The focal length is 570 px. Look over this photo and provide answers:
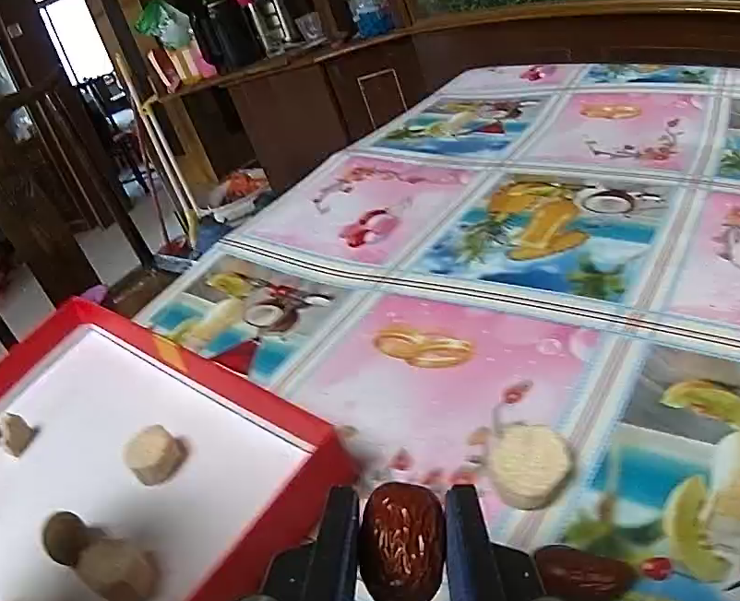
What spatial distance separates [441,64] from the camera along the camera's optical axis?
1.380 metres

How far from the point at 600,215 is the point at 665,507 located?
0.200m

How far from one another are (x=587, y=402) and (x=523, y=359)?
3.9 cm

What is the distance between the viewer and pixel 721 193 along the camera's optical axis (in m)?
0.298

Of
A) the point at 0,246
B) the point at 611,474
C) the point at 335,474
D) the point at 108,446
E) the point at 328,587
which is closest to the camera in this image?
the point at 328,587

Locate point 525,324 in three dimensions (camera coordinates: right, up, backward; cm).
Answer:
(7.2, -1.1, -25.6)

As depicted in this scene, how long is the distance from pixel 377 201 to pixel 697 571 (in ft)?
1.083

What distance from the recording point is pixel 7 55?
289.4 cm

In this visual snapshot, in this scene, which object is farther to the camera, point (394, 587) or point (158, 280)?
point (158, 280)

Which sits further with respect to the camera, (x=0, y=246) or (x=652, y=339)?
(x=0, y=246)

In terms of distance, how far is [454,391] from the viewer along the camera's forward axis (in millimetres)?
239

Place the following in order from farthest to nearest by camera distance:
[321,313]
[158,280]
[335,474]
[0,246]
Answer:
[0,246] > [158,280] > [321,313] > [335,474]

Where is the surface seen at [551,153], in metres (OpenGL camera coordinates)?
(0.135, 0.114, -0.406)

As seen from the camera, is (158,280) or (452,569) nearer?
(452,569)

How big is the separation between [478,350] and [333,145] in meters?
1.402

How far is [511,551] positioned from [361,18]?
1.518 meters

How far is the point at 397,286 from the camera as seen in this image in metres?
0.317

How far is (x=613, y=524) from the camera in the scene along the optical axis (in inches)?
6.42

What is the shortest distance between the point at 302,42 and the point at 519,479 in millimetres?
1709

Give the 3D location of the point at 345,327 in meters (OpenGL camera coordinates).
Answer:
(-0.013, -0.014, -0.302)

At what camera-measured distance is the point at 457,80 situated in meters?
0.603

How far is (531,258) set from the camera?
0.300 metres

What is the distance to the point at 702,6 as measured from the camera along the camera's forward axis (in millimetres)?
890
